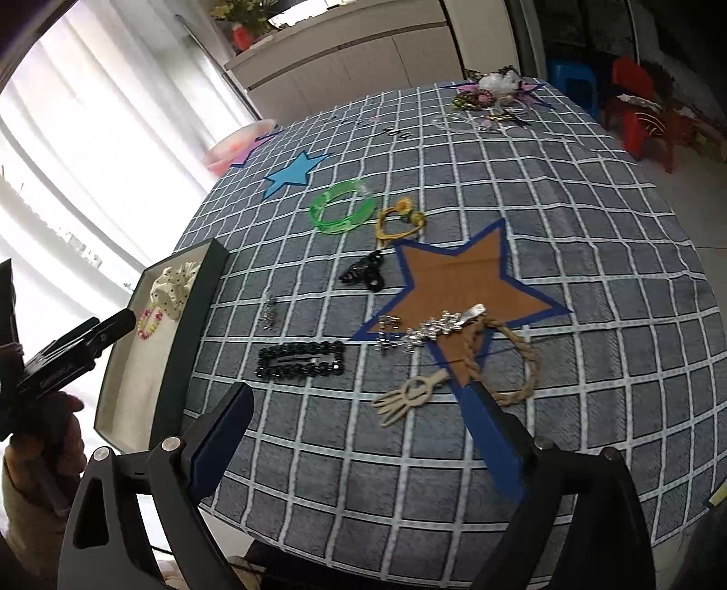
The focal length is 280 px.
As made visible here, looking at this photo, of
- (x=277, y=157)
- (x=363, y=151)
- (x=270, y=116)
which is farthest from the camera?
(x=270, y=116)

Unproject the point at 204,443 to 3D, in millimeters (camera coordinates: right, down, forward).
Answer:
(-45, 40, 68)

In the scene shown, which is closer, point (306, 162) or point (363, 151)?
point (363, 151)

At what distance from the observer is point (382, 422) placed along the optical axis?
0.173m

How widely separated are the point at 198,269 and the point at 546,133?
48.2 centimetres

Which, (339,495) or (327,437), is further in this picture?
(327,437)

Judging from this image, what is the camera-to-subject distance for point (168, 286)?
10.89 inches

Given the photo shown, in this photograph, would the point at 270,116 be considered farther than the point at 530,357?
Yes

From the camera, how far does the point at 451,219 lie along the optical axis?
236 millimetres

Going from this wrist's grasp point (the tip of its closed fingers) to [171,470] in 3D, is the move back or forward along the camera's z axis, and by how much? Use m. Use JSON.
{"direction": "back", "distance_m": 0.075}

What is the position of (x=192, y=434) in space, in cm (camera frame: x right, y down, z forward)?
(-5.1, 3.9, 7.0)

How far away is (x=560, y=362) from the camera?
14.5 centimetres

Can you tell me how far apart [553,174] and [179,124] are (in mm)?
1363

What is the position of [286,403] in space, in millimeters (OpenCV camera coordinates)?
(-55, 74, 207)

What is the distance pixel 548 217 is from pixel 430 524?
0.854 ft

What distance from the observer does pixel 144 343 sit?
33.1 cm

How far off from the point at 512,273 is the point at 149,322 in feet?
1.557

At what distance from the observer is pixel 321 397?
19.9 cm

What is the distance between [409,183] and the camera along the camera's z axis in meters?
0.283

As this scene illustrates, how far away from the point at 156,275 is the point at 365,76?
138.5 cm

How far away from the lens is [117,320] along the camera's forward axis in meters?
0.155

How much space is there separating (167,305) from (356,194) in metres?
0.268

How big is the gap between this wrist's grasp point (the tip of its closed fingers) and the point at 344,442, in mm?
72

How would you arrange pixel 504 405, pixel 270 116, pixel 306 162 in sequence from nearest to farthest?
pixel 504 405 < pixel 306 162 < pixel 270 116

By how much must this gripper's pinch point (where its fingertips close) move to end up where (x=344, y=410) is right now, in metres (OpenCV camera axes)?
(-0.009, 0.034, 0.058)

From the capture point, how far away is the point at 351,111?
1.555ft

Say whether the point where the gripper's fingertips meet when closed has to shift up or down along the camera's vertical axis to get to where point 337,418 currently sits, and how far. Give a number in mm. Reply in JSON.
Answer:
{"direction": "down", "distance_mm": 40}
